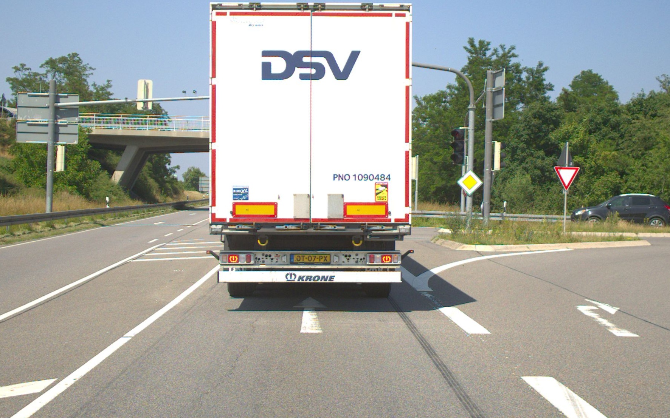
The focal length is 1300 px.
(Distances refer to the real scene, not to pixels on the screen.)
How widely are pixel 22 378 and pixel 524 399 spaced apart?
3.89 m

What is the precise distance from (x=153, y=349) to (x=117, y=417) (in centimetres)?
346

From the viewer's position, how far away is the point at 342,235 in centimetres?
1974

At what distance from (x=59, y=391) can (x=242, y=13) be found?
774 centimetres

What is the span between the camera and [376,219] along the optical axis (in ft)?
53.5

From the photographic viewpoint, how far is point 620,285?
22.2 m

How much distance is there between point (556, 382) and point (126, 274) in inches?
533

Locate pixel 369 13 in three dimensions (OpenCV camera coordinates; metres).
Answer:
(0.44, -2.44, 16.23)

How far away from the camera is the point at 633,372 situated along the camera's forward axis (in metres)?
11.0

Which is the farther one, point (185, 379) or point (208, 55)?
point (208, 55)

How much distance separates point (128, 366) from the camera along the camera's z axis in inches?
430

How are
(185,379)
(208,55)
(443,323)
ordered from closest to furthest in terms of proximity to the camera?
(185,379), (443,323), (208,55)

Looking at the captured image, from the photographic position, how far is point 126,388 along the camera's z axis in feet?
31.9

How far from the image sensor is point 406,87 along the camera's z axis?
53.3ft

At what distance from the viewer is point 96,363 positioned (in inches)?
436

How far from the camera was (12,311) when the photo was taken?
15807mm

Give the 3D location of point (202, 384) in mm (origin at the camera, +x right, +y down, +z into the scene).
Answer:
(-1021, 1345, 9980)

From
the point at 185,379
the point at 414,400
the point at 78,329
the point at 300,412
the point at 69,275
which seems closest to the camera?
the point at 300,412

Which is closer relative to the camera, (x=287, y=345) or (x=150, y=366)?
(x=150, y=366)

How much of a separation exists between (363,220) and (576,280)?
7.97 metres

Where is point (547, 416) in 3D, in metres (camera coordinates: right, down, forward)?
(1.43, 1.39, 8.74)

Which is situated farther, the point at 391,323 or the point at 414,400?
the point at 391,323

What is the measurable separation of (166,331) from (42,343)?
61.0 inches
